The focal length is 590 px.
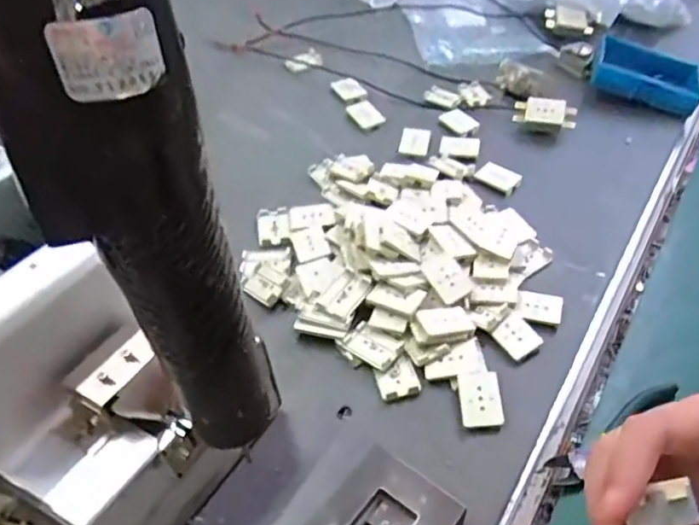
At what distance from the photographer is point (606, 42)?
1.957ft

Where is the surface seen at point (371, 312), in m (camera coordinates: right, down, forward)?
(0.017, 0.037, 0.438)

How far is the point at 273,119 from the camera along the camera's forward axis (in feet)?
2.027

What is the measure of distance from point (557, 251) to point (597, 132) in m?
0.170

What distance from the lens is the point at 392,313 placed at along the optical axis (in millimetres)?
416

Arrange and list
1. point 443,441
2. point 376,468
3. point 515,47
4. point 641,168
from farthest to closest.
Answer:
point 515,47
point 641,168
point 443,441
point 376,468

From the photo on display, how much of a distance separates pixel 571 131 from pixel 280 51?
0.329 metres

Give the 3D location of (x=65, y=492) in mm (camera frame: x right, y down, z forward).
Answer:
(-128, 105, 279)

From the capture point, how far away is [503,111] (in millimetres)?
596

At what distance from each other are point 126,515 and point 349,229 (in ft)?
0.836

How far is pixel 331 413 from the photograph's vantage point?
0.388 metres

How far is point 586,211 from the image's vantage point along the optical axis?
1.649 ft

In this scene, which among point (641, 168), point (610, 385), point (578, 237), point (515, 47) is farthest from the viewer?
point (515, 47)

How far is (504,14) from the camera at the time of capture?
69.4 cm

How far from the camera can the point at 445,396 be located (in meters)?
0.388

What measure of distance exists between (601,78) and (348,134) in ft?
0.883

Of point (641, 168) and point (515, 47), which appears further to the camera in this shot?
point (515, 47)

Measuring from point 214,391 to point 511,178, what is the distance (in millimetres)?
379

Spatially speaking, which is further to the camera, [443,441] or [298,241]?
[298,241]

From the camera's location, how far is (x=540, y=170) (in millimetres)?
536

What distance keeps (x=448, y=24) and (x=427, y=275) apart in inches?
16.19

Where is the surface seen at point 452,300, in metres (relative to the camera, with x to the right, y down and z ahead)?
(0.075, 0.028, 0.421)

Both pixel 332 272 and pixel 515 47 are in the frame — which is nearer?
pixel 332 272
